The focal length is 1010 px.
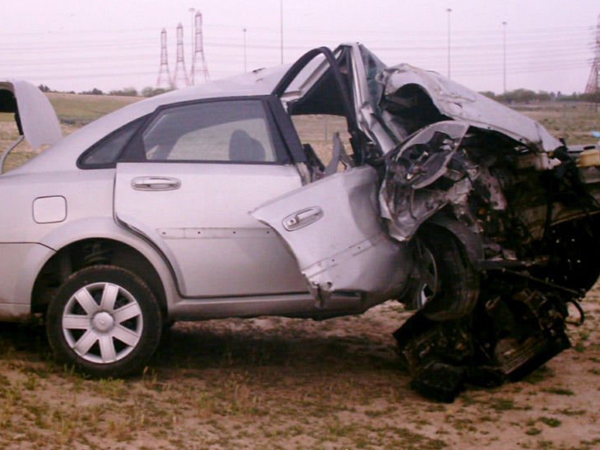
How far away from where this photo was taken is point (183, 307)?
6096 millimetres

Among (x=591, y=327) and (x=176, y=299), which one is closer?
(x=176, y=299)

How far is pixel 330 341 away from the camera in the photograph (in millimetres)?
7447

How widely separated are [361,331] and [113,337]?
7.70 ft

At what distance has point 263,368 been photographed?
6.58 metres

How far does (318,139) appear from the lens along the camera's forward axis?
28211mm

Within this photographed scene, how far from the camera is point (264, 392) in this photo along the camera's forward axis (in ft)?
19.7

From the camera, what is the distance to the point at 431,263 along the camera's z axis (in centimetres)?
599

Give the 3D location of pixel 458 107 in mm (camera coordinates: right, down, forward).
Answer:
(954, -711, 6094)

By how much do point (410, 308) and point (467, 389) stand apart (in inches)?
23.5

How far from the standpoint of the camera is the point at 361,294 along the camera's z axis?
580 cm

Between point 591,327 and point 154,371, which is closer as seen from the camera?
point 154,371

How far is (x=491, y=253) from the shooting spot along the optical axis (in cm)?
599

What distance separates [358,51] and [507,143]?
1.13 meters

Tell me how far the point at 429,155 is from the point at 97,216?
200 cm

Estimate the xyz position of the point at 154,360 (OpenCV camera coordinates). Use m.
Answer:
(-0.96, 0.89, 6.67)

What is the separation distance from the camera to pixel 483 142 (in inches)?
243

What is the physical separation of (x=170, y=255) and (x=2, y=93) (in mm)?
1920

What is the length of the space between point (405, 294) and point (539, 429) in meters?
1.18

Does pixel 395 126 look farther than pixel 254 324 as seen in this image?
No

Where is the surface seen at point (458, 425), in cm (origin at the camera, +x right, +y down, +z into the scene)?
(85, 108, 547)
